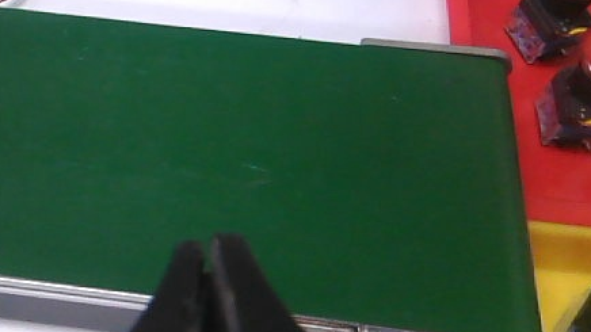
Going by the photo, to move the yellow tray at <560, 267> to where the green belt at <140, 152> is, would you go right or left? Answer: left
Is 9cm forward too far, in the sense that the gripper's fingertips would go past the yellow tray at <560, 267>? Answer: no
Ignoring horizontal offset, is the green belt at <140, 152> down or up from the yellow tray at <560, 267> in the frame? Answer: up
